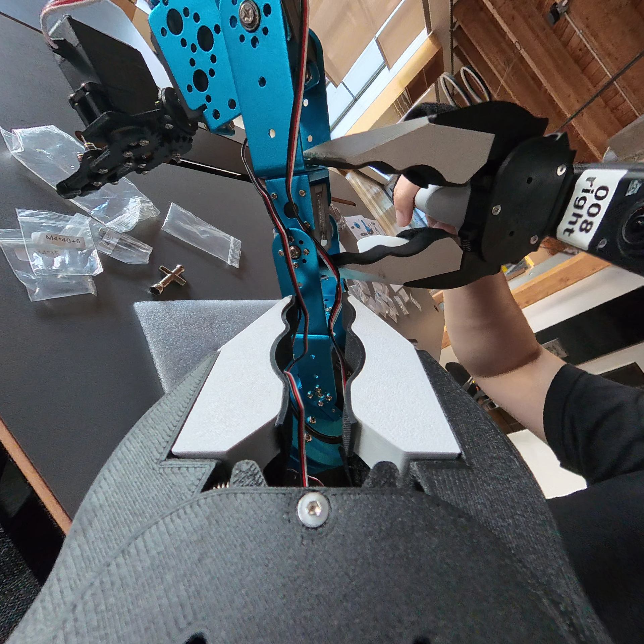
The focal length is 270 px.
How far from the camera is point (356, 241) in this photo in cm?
79.7

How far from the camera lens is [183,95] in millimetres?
131

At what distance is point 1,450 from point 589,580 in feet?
4.29

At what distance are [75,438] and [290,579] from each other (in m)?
0.19

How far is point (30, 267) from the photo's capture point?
191 mm

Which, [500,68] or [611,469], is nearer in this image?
[611,469]

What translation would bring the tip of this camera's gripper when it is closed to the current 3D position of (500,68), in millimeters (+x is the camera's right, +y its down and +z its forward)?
(3027, -4294, 4435)

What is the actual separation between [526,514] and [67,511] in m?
0.21

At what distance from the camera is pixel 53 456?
0.15m

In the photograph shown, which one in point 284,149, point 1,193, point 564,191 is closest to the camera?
point 284,149

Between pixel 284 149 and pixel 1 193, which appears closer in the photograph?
pixel 284 149

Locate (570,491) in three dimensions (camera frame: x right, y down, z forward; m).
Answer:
(2.023, 1.383, 2.200)

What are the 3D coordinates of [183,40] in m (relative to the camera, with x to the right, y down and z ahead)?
(-0.062, -0.127, 0.122)

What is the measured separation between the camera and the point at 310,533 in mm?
47

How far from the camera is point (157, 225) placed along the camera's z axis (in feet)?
0.97

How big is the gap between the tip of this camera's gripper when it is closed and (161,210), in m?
0.27

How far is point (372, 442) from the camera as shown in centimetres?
6.8

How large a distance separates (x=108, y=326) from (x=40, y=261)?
6.1 centimetres

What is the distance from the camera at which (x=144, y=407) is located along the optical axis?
0.20 m

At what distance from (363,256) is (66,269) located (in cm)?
22.0

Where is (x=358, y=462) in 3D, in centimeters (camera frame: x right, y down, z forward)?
(3.2, 12.3, 23.7)

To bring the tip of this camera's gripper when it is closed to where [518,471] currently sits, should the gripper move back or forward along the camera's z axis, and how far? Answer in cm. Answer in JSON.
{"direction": "back", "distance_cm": 9.3}

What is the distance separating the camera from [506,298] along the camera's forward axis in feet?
0.99

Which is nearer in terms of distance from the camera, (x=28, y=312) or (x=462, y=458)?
(x=462, y=458)

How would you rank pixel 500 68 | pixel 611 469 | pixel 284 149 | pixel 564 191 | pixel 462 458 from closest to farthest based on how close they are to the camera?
pixel 462 458, pixel 284 149, pixel 564 191, pixel 611 469, pixel 500 68

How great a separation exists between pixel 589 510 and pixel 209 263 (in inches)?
17.66

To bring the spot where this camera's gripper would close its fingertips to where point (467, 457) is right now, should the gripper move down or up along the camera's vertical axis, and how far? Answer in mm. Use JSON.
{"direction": "down", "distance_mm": 46}
